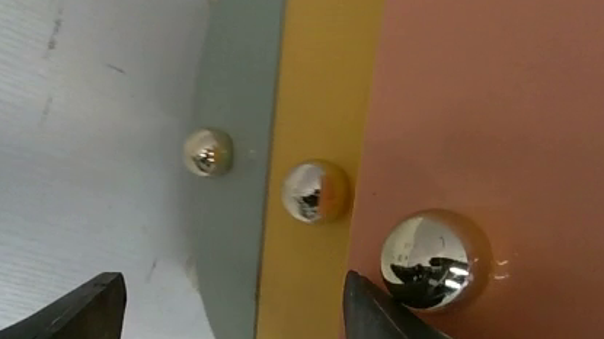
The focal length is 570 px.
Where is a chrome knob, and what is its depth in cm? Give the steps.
Position in the image: (208, 147)
Edge pixels: (208, 130), (208, 176)
Size in pixels = 176 - 130 = 46 px
Physical size ~ 2.0 cm
Depth = focal length * physical size / size in pixels = 570 * 2.0 / 46 = 24.8 cm
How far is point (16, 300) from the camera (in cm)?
28.6
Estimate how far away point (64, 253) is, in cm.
29.3
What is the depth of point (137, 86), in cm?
29.0
